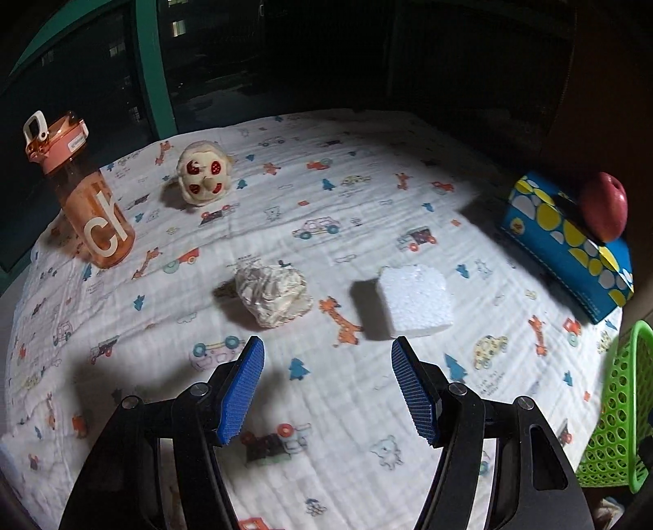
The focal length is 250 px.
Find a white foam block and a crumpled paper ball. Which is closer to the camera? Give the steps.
White foam block: pixel (416, 301), depth ≈ 19.9 cm
Crumpled paper ball: pixel (274, 294), depth ≈ 17.2 cm
Comparison: 17.2 < 19.9
Closer to the camera: crumpled paper ball
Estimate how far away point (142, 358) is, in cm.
18.2
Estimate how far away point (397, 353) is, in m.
0.112
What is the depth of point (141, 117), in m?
0.302
